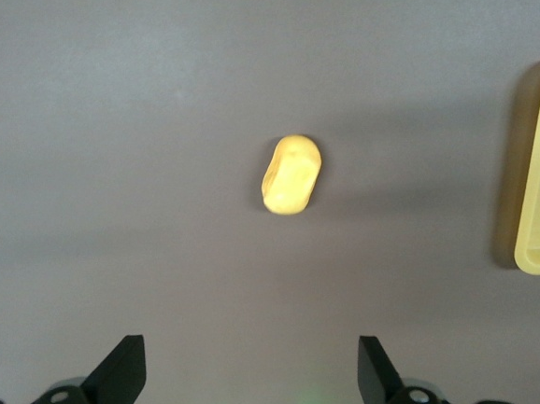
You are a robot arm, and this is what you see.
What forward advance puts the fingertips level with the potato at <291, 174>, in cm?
About 26.2 cm along the axis.

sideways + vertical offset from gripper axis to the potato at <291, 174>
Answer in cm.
You'd move 2.9 cm to the right and 9.6 cm up.

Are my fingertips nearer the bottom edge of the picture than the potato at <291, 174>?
Yes.

